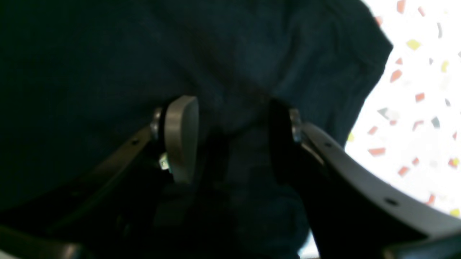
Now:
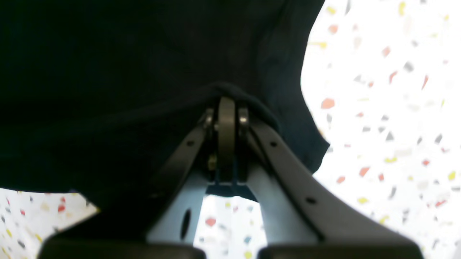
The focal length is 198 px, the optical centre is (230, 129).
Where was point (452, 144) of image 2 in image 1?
out of view
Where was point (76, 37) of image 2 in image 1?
out of view
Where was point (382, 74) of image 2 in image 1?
out of view
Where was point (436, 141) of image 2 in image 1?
out of view
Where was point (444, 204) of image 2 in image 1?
out of view
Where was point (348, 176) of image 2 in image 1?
[384, 13]
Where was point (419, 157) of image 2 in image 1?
out of view
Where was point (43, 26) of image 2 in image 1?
out of view
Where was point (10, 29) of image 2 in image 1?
out of view
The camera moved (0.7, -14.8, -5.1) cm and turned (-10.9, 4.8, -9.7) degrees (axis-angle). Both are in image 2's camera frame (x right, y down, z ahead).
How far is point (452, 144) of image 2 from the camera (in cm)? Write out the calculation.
In image 1: out of view, so can't triangulate
Estimated depth ≈ 18.9 cm
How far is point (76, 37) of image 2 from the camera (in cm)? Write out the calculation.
In image 1: out of view, so can't triangulate
Estimated depth ≈ 15.6 cm
